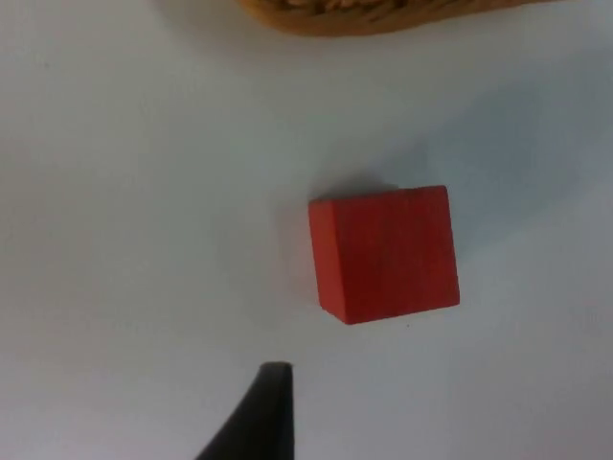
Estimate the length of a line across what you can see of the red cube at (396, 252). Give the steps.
True span: about 6.3 cm
Edges: (314, 264), (453, 245)
Apparent span = sqrt((453 - 314)^2 + (264 - 245)^2) = 140 px
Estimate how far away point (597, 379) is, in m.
0.304
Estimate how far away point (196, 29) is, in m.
0.263
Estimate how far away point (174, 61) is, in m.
0.261
